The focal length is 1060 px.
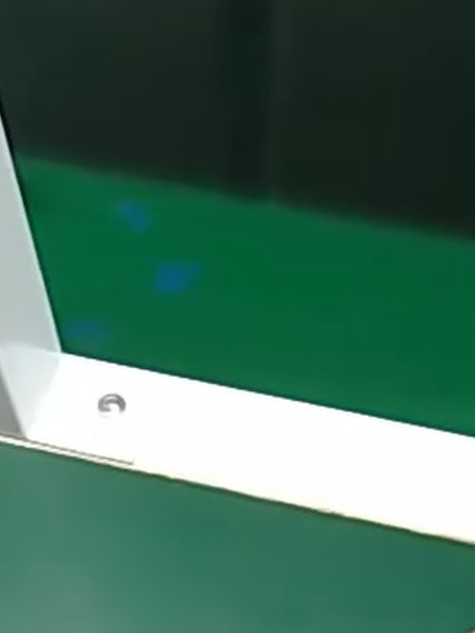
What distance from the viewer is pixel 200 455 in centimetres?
38.3

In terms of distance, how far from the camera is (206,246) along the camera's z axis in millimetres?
438

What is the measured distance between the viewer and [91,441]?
0.383m

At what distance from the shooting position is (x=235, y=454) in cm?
38.7

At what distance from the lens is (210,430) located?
1.284 ft

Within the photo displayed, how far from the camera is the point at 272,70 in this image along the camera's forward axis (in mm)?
795

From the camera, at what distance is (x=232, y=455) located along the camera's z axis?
38.6cm

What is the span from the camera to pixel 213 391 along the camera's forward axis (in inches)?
15.92

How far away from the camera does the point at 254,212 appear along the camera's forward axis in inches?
17.34
